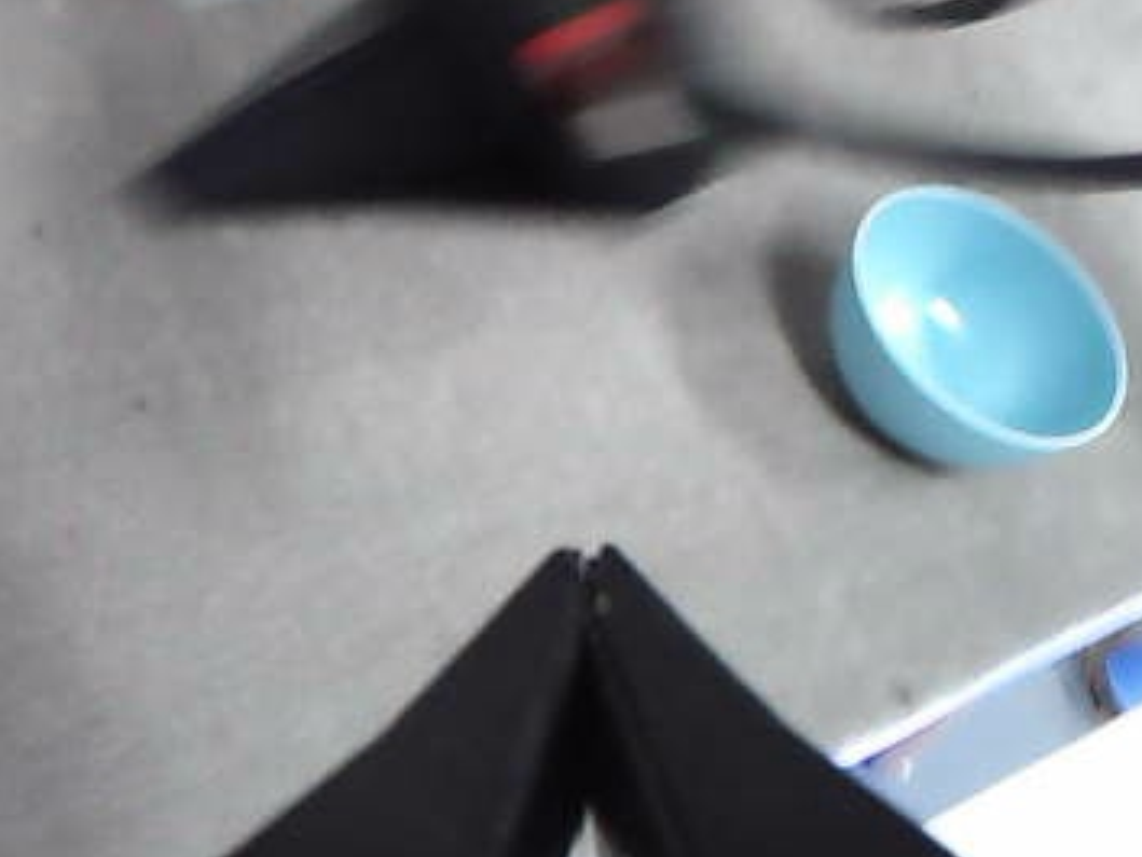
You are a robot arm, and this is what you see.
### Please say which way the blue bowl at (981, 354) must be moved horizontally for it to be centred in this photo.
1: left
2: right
1

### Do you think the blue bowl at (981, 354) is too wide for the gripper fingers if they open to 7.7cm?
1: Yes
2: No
1

